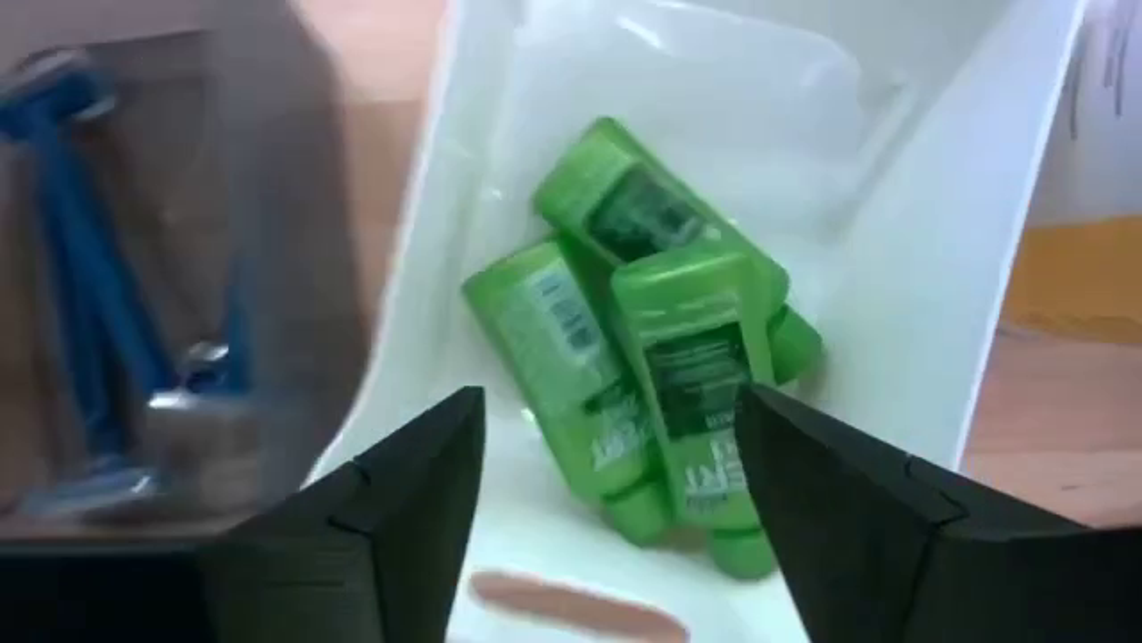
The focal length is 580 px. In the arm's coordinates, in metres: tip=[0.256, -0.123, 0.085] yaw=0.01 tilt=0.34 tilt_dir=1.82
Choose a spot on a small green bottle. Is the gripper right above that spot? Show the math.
Small green bottle: at (529, 300)
Where the gripper would land: (621, 376)
Gap right in the picture ≈ -0.027 m
Gap up in the picture ≈ 0.022 m
Picture right, in the arm's axes = (cos(yaw), sin(yaw)) = (cos(0.01), sin(0.01)) = (1.000, 0.010)
Picture up, in the arm's axes = (-sin(yaw), cos(yaw)) = (-0.010, 1.000)
Move = gap right × picture right + gap up × picture up = -0.027 × (1.000, 0.010) + 0.022 × (-0.010, 1.000) = (-0.027, 0.022) m
Target = tip + move = (0.256, -0.123) + (-0.027, 0.022) = (0.229, -0.101) m
Distance to move = √((-0.027)² + 0.022²) = 0.035 m
Lined up (within 0.02 m)? 0.035 ≥ 0.02, so no
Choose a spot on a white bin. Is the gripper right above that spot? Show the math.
White bin: at (846, 115)
Where the gripper would land: (621, 376)
Gap right in the picture ≈ 0.074 m
Gap up in the picture ≈ 0.084 m
Picture right, in the arm's axes = (cos(yaw), sin(yaw)) = (cos(0.01), sin(0.01)) = (1.000, 0.010)
Picture up, in the arm's axes = (-sin(yaw), cos(yaw)) = (-0.010, 1.000)
Move = gap right × picture right + gap up × picture up = 0.074 × (1.000, 0.010) + 0.084 × (-0.010, 1.000) = (0.073, 0.085) m
Target = tip + move = (0.256, -0.123) + (0.073, 0.085) = (0.329, -0.038) m
Distance to move = √(0.073² + 0.085²) = 0.112 m
Lined up (within 0.02 m)? 0.112 ≥ 0.02, so no
